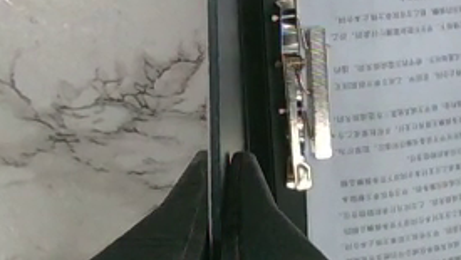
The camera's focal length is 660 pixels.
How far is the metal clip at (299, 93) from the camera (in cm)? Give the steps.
Physical span: about 2.3 cm
Edge pixels: (285, 95), (327, 92)
Span in the image = sqrt((327 - 285)^2 + (95 - 92)^2) = 42 px
Distance = focal length * physical span / span in the image = 660 * 2.3 / 42 = 36.1 cm
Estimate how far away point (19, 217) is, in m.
0.328
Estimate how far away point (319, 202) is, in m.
0.356
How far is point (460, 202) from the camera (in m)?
0.373
